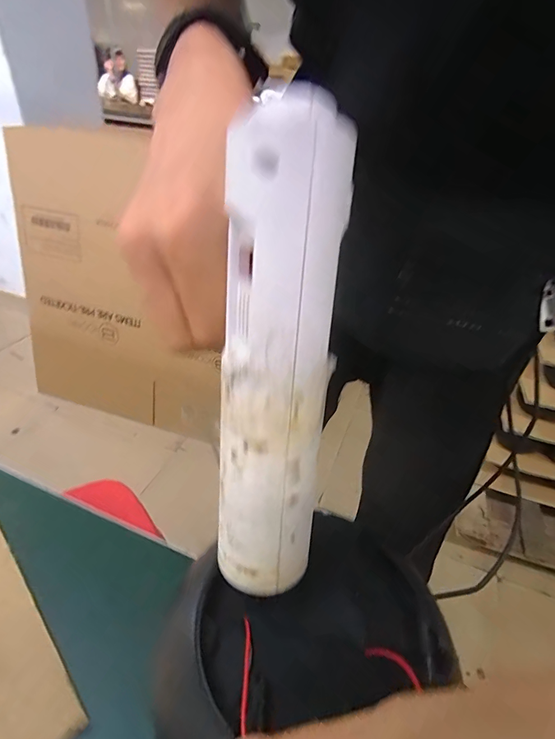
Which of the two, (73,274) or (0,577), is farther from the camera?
(73,274)

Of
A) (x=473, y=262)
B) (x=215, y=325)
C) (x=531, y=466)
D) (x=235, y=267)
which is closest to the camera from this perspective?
(x=235, y=267)

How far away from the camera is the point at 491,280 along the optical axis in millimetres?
330

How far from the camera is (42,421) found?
4.388 ft

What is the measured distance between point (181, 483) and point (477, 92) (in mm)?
1128

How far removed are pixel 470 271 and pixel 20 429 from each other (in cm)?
143.9

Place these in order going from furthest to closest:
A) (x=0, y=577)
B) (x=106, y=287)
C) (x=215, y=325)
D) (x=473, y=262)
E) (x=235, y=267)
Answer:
(x=106, y=287), (x=473, y=262), (x=0, y=577), (x=215, y=325), (x=235, y=267)

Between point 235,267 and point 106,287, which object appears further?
point 106,287

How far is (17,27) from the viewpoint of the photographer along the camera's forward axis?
48.60 inches

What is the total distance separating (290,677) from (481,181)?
385 mm

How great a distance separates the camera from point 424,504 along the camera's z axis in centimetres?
43.1

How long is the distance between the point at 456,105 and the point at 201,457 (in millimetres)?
1119

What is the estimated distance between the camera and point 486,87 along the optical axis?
0.324 meters

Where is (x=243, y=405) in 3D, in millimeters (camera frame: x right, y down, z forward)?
(-11, 12, 128)

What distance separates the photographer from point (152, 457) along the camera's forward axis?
1256mm

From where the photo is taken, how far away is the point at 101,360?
4.242ft

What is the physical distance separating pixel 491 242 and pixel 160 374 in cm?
112.5

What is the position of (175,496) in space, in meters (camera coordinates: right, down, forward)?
(-0.301, 0.377, 1.142)

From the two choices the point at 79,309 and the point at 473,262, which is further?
the point at 79,309

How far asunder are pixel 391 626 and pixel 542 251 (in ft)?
0.969

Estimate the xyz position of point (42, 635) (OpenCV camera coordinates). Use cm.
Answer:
(-13.3, 15.1, 21.9)

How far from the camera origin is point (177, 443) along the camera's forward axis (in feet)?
4.253

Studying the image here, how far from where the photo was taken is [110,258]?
1.187 meters
